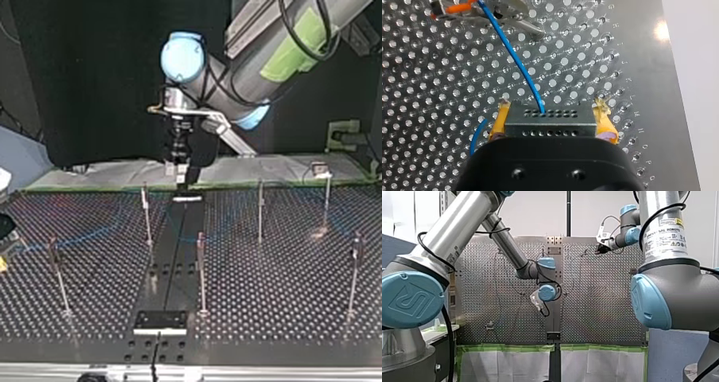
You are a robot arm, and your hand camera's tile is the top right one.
(1) What distance separates the spot at pixel (470, 115) from the camera (inches)? Tell me briefly.
Solution: Maybe 12.1 in.
(2) What distance separates the spot at pixel (627, 51) from the camera (inches)? Tell me briefly.
Solution: Maybe 11.2 in.
(3) What distance separates the spot at pixel (387, 162) from the camera (inches)? Tell me briefly.
Solution: Maybe 13.2 in.
(4) What distance separates the spot at pixel (429, 93) from the camera (inches)? Tell me briefly.
Solution: Maybe 12.1 in.
(5) What distance separates the spot at pixel (601, 52) from the camera (inches)? Tell me briefly.
Solution: Maybe 11.2 in.
(6) What distance separates the spot at pixel (444, 145) from the camera (inches)? Tell me briefly.
Solution: Maybe 12.6 in.
(7) Distance of the spot at pixel (651, 75) from the lens (inches)? Tell me briefly.
Solution: Roughly 11.3 in from the viewpoint.
